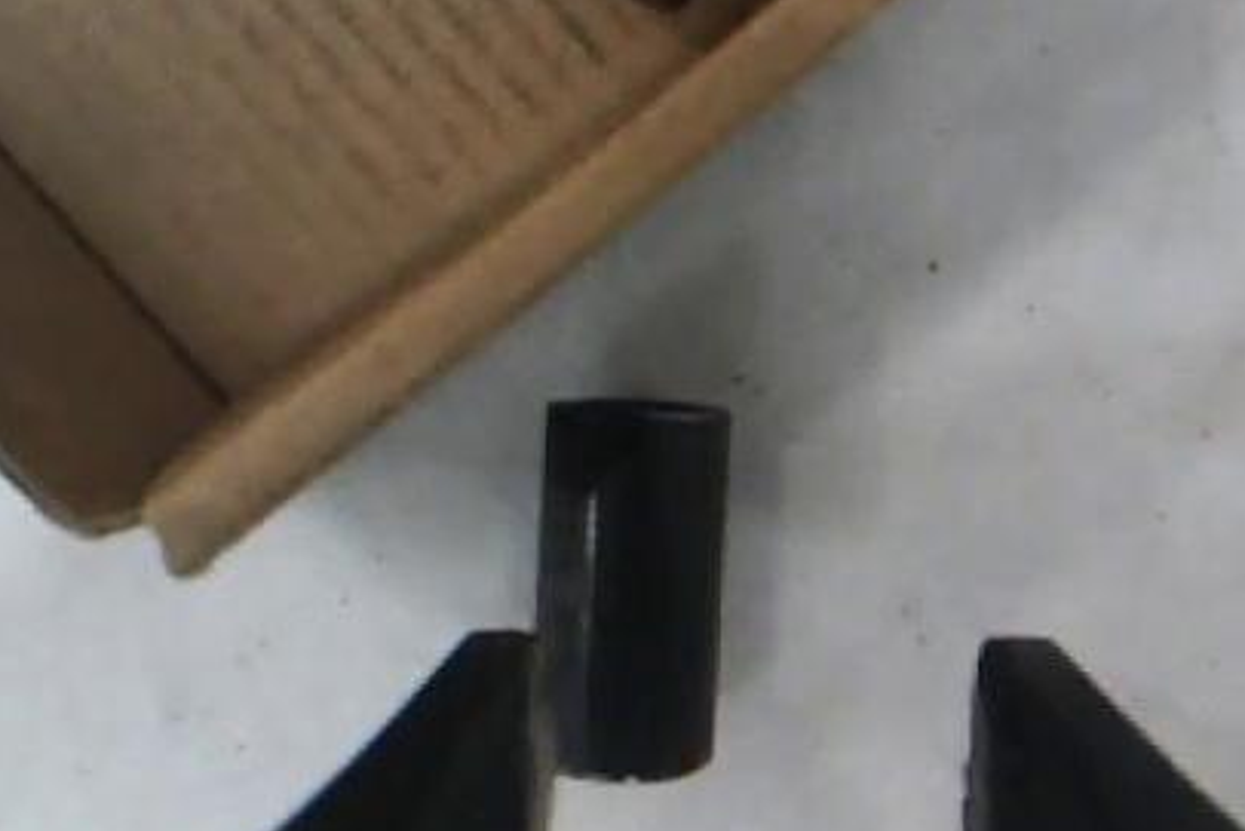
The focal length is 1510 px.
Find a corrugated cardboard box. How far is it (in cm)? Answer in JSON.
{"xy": [213, 13], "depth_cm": 15.2}
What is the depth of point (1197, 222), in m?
0.158
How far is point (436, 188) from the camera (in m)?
0.152
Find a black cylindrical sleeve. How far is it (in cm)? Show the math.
Position in the image: (630, 593)
Endpoints: (621, 781), (638, 401)
Apparent size = sqrt((638 - 621)^2 + (781 - 401)^2) = 380 px
Actual size ≈ 3.5 cm
Depth = focal length * actual size / apparent size = 1510 * 3.5 / 380 = 13.9 cm
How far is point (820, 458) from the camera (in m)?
0.156
